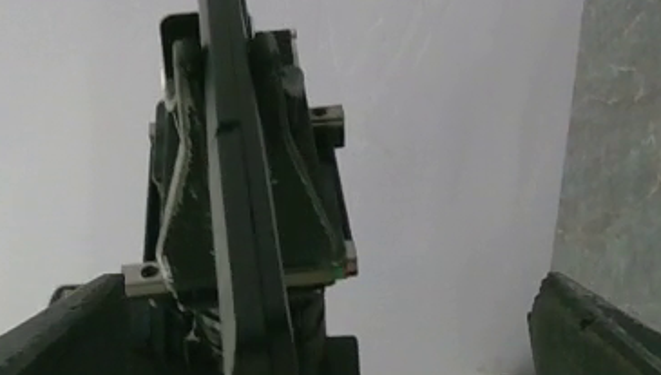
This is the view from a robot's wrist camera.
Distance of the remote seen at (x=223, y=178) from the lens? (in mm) 171 mm.
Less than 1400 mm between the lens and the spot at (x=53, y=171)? Yep.
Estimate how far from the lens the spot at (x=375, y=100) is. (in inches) 27.4 in.
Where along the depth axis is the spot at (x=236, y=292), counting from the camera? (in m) 0.153 m.
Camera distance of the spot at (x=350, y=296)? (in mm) 717 mm.
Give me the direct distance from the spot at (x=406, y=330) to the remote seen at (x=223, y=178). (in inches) 22.7 in.
